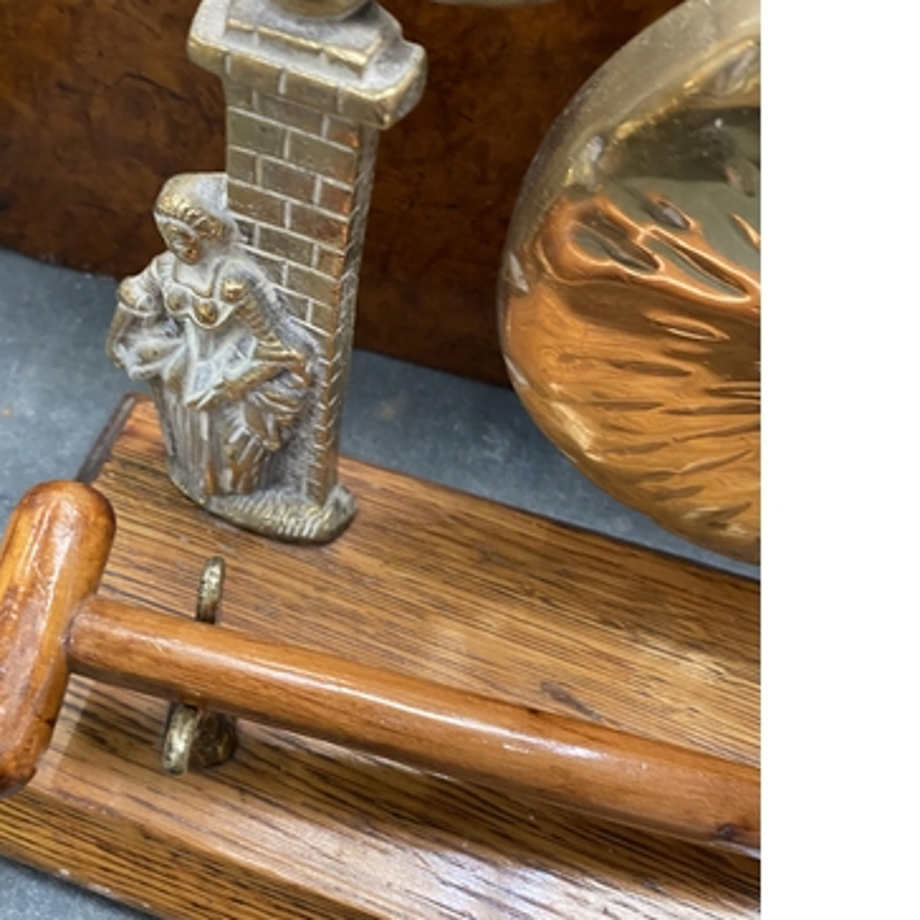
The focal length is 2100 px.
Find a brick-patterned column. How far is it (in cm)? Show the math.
Location: (309, 175)
Edges: (289, 13), (329, 529)
Size in pixels = sqrt((329 - 289)^2 + (529 - 13)^2) = 518 px
True size: about 9.8 cm
Distance from the camera = focal length * true size / size in pixels = 2100 * 9.8 / 518 = 39.7 cm
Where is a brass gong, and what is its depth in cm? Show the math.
Location: (650, 274)
Edges: (645, 511), (665, 16)
Size in pixels = sqrt((665 - 645)^2 + (511 - 16)^2) = 495 px
True size: about 9.0 cm
Distance from the camera = focal length * true size / size in pixels = 2100 * 9.0 / 495 = 38.2 cm
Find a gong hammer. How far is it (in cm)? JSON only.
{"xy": [284, 696], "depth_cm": 41.3}
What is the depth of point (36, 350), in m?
0.595
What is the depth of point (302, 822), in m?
0.439
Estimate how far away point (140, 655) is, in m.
0.418
